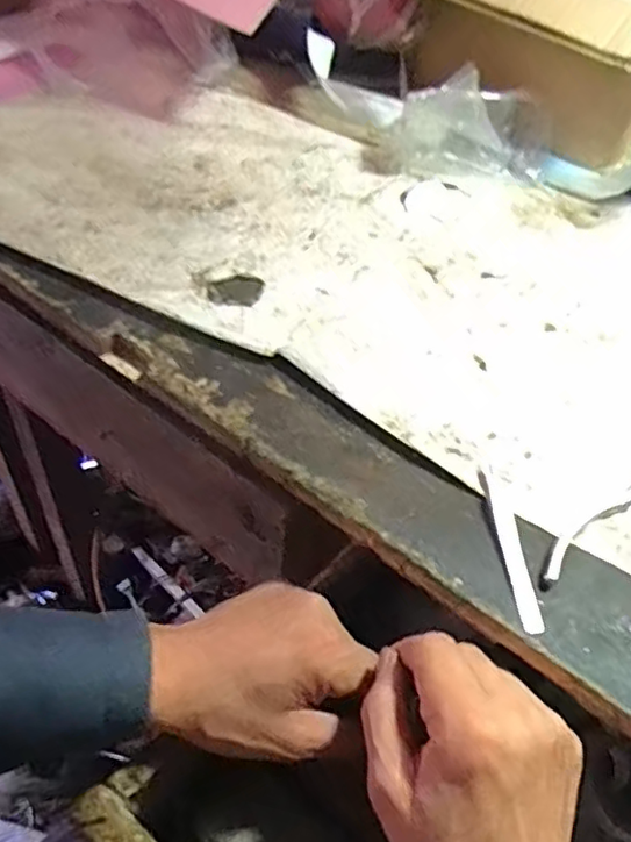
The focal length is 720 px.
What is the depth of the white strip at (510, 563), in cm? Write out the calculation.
Edge pixels: (488, 468), (536, 636)
True size ≈ 9.0 cm
Size in the image = √((536 − 488)² + (636 − 468)²) = 175 px
Distance from the camera = focal length × true size / size in the image = 720 × 9.0 / 175 = 37.0 cm
